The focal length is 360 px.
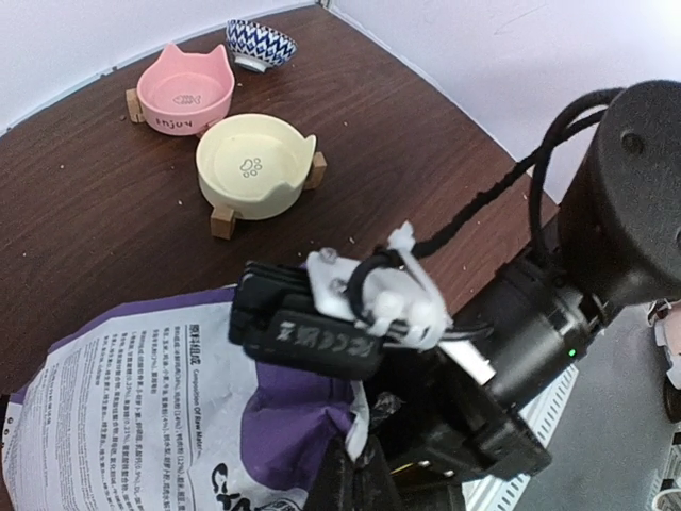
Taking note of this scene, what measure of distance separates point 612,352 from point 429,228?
1.321 feet

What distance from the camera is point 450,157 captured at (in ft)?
1.785

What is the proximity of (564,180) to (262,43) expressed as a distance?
0.590 meters

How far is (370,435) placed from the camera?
0.291 feet

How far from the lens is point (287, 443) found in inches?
4.10

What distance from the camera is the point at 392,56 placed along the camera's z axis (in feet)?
2.052

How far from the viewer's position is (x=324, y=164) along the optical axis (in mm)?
398

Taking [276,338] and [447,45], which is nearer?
[276,338]

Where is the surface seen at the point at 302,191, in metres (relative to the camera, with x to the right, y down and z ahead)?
(-0.057, -0.092, 0.429)

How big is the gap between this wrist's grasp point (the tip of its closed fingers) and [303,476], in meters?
0.025

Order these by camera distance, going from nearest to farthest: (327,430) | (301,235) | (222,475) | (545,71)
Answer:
1. (327,430)
2. (222,475)
3. (301,235)
4. (545,71)

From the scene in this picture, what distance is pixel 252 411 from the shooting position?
5.05 inches

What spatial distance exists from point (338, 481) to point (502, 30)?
2.318ft

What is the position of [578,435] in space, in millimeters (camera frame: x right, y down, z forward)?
(332, 246, 408)

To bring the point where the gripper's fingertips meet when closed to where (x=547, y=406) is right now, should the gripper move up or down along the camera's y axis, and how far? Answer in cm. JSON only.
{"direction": "down", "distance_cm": 13.7}

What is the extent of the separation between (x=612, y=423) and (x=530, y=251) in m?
0.521

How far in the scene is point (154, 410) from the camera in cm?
14.6

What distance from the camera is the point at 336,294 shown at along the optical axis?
0.351 feet

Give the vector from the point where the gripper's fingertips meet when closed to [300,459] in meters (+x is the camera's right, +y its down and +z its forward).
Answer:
(-0.017, 0.010, 0.011)

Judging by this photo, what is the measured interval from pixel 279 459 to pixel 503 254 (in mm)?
467

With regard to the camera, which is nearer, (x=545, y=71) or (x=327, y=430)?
(x=327, y=430)

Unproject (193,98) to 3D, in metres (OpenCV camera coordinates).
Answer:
(-0.206, -0.221, 0.407)

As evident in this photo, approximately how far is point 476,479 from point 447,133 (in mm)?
551

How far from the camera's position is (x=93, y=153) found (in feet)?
1.178

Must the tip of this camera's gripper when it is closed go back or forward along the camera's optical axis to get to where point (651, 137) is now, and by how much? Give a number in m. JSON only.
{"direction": "back", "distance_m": 0.031}

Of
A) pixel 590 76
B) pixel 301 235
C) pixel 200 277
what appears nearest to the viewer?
pixel 200 277

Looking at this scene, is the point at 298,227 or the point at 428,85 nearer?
the point at 298,227
